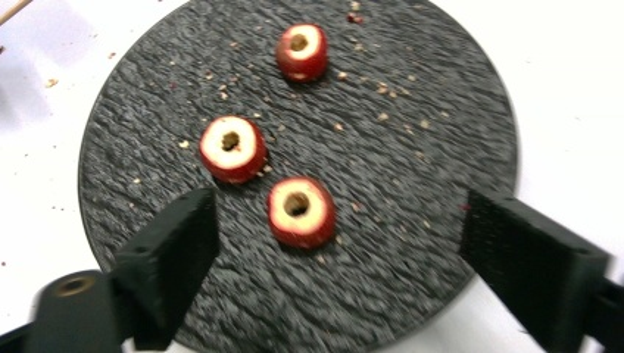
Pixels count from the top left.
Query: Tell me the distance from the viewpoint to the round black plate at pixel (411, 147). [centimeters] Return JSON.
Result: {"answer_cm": 15.7}
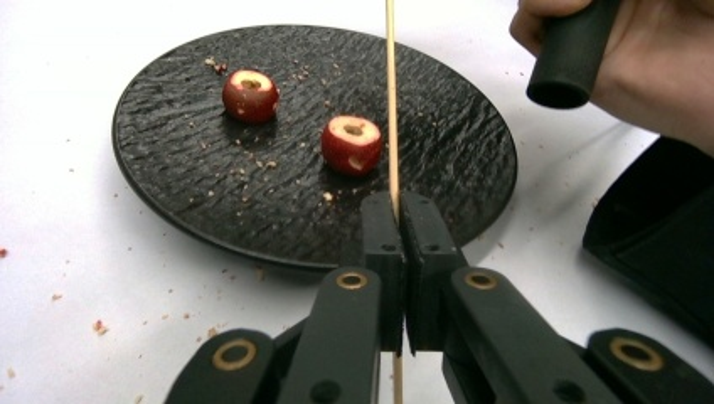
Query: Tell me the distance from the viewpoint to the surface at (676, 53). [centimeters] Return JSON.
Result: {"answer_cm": 13.5}
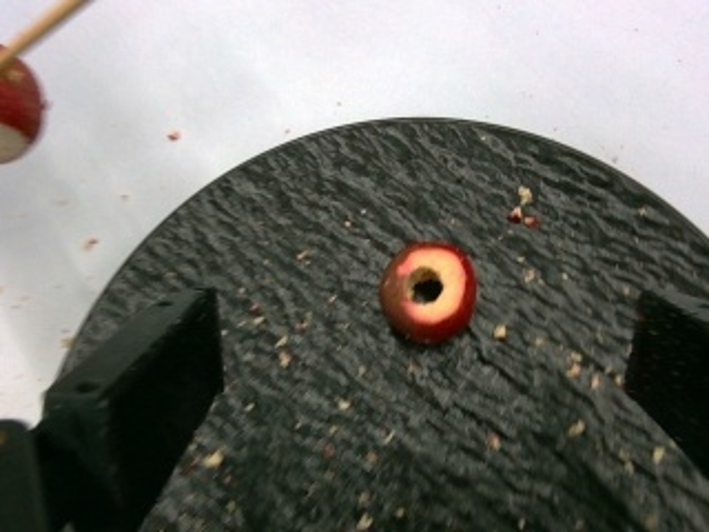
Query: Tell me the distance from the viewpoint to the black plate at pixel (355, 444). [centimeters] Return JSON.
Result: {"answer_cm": 14.1}
